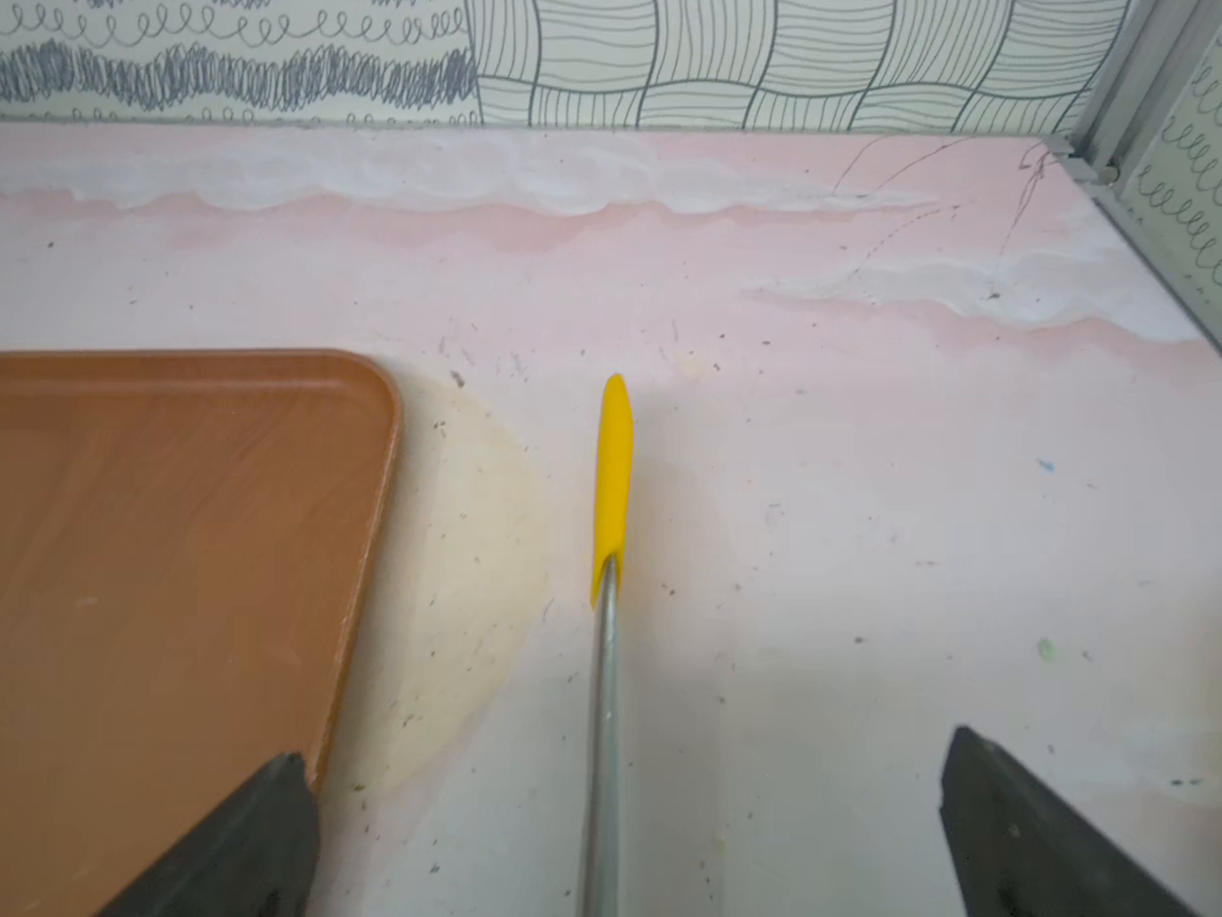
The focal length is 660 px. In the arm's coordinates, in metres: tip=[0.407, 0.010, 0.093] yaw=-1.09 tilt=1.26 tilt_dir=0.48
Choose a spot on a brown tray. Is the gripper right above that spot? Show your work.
Brown tray: at (32, 565)
Where the gripper would land: (620, 905)
Gap right in the image ≈ -0.174 m
Gap up in the image ≈ 0.073 m
Image right, in the arm's axes = (cos(yaw), sin(yaw)) = (cos(-1.09), sin(-1.09)) = (0.462, -0.887)
Image up, in the arm's axes = (-sin(yaw), cos(yaw)) = (0.887, 0.462)
Move = gap right · image right + gap up · image up = -0.174 · (0.462, -0.887) + 0.073 · (0.887, 0.462) = (-0.016, 0.188) m
New position = tip + move = (0.407, 0.010) + (-0.016, 0.188) = (0.391, 0.198) m
Distance to move = √((-0.016)² + 0.188²) = 0.189 m
Lined up (within 0.02 m)? 0.189 ≥ 0.02, so no
